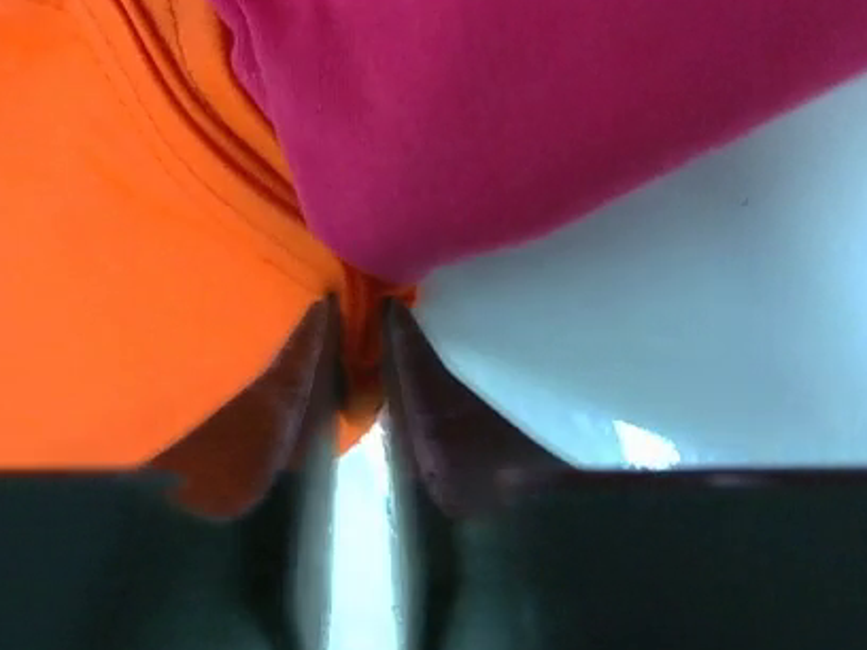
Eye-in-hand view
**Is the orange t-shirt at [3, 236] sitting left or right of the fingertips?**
From what I can see, left.

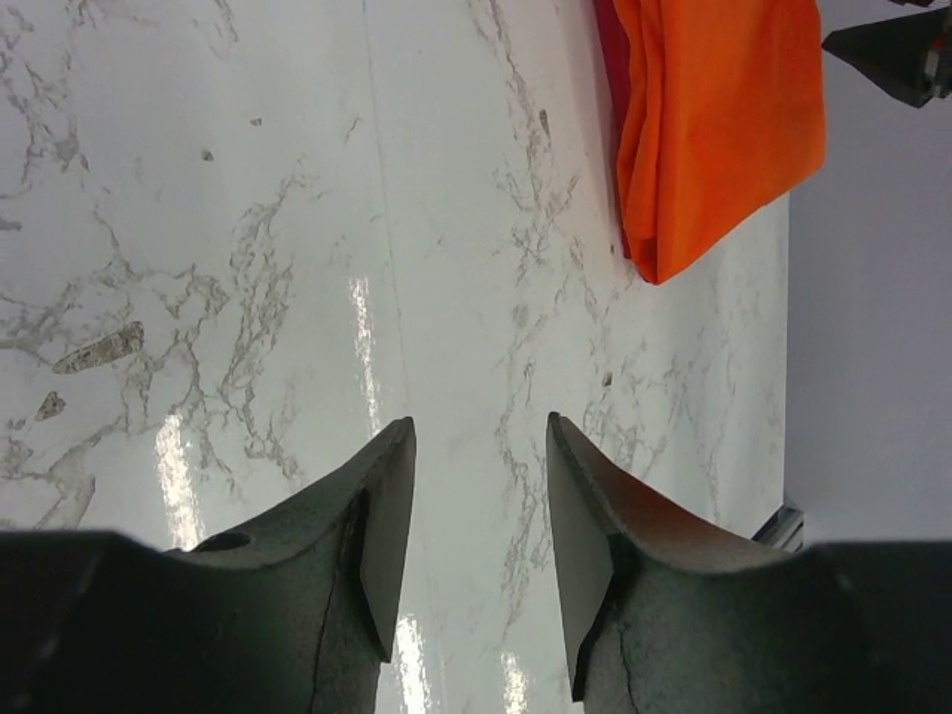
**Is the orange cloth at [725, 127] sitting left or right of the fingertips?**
From what I can see, right.

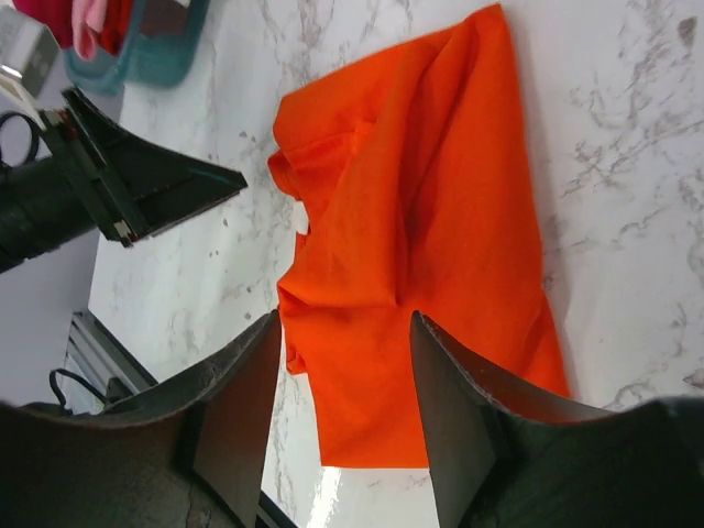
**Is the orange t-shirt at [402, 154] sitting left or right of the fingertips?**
From what I can see, right.

